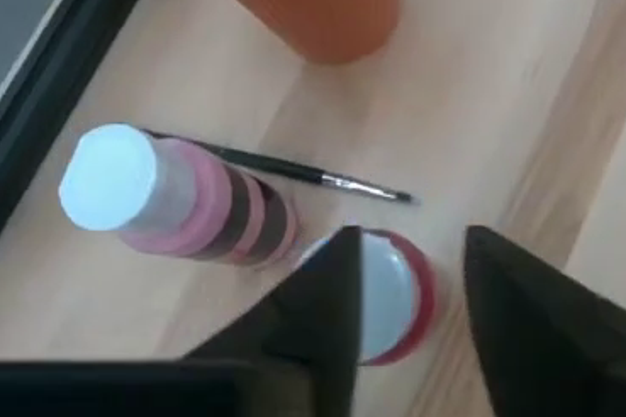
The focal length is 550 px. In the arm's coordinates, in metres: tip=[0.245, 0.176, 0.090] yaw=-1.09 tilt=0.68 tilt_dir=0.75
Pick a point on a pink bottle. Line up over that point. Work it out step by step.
Pink bottle: at (175, 192)
Spot straight below the gripper: (460, 280)
Gap right in the picture ≈ -0.062 m
Gap up in the picture ≈ 0.017 m
Picture right, in the arm's axes = (cos(yaw), sin(yaw)) = (cos(-1.09), sin(-1.09)) = (0.462, -0.887)
Picture up, in the arm's axes = (-sin(yaw), cos(yaw)) = (0.887, 0.462)
Move = gap right · picture right + gap up · picture up = -0.062 · (0.462, -0.887) + 0.017 · (0.887, 0.462) = (-0.014, 0.063) m
New position = tip + move = (0.245, 0.176) + (-0.014, 0.063) = (0.231, 0.239) m
Length of the move = √((-0.014)² + 0.063²) = 0.065 m
Already lined up (within 0.02 m)? 0.065 ≥ 0.02, so no
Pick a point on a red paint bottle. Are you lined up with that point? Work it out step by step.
Red paint bottle: at (392, 299)
Spot straight below the gripper: (460, 280)
Gap right in the picture ≈ -0.006 m
Gap up in the picture ≈ -0.010 m
Picture right, in the arm's axes = (cos(yaw), sin(yaw)) = (cos(-1.09), sin(-1.09)) = (0.462, -0.887)
Picture up, in the arm's axes = (-sin(yaw), cos(yaw)) = (0.887, 0.462)
Move = gap right · picture right + gap up · picture up = -0.006 · (0.462, -0.887) + (-0.010) · (0.887, 0.462) = (-0.012, 0.001) m
New position = tip + move = (0.245, 0.176) + (-0.012, 0.001) = (0.233, 0.177) m
Length of the move = √((-0.012)² + 0.001²) = 0.012 m
Lined up (within 0.02 m)? 0.012 < 0.02, so yes
